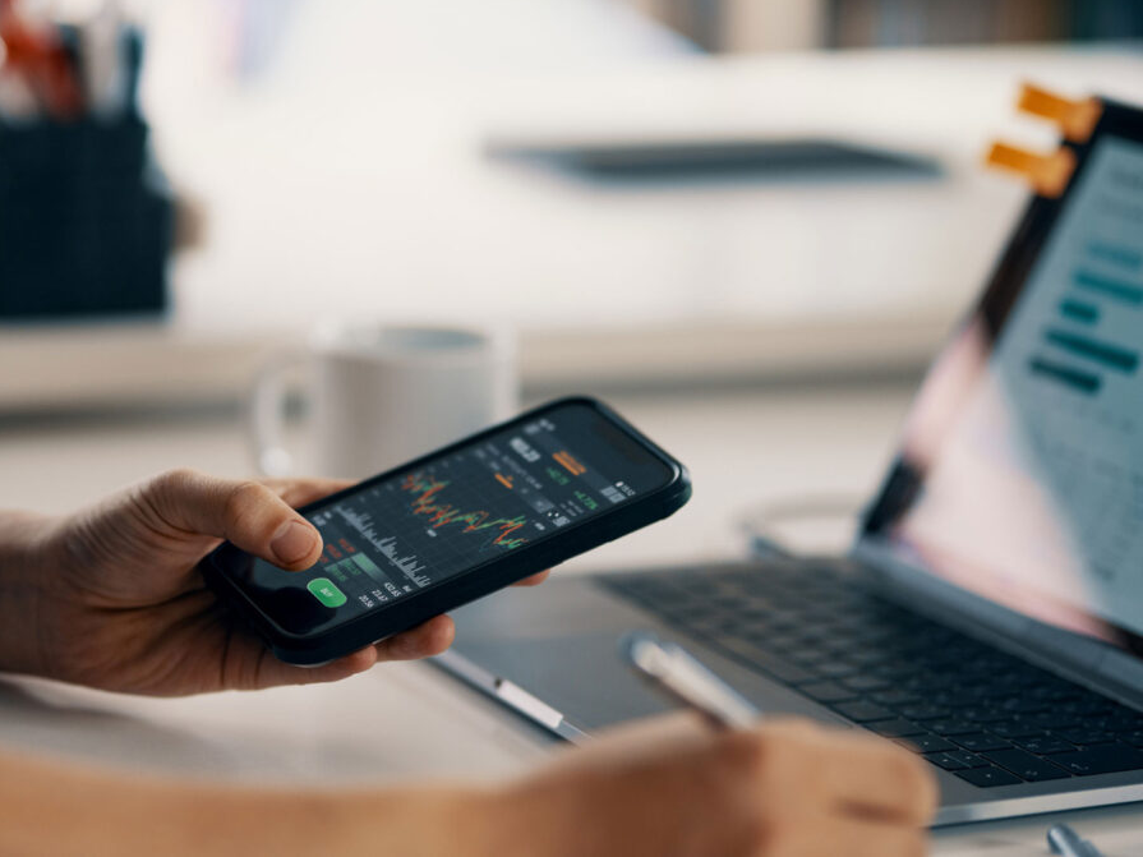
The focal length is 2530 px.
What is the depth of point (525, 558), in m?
0.82
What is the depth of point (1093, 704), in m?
0.87
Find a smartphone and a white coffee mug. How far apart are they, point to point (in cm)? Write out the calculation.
Smartphone: at (454, 530), depth ≈ 85.1 cm
White coffee mug: at (385, 396), depth ≈ 102.8 cm
Offset across the image ≈ 5.3 cm
Depth offset = 102.8 − 85.1 = 17.7 cm
Straight-line distance = √(offset across the image² + depth offset²) = √(5.3² + 17.7²) = 18.5 cm
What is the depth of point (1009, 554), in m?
0.95
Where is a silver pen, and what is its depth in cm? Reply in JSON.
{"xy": [688, 681], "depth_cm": 67.2}
